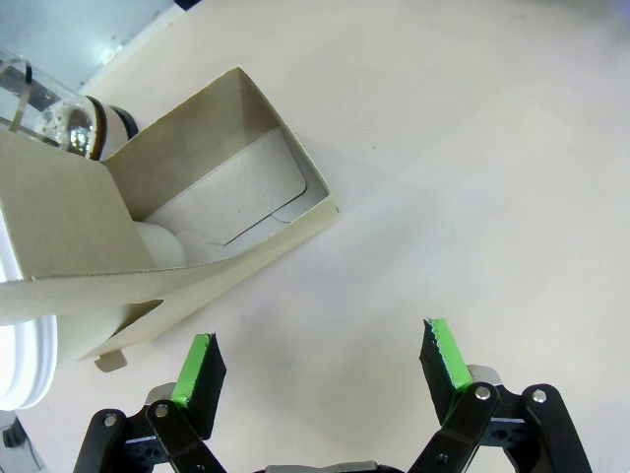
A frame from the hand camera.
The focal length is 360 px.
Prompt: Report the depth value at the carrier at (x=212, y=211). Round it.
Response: 0.26 meters.

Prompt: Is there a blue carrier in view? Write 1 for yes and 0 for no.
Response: 0

